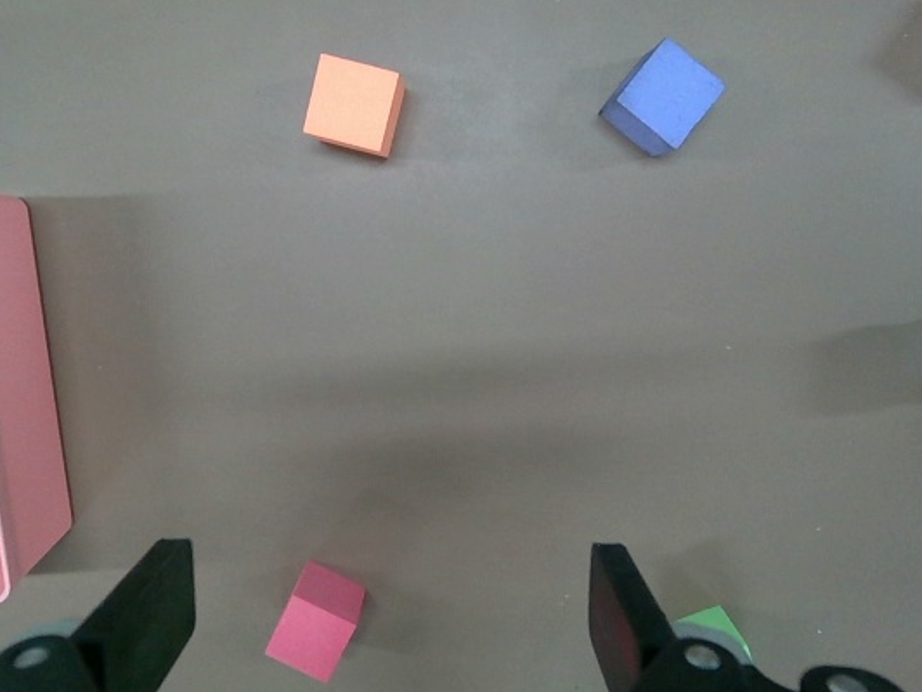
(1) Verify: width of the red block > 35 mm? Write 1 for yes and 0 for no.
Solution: 1
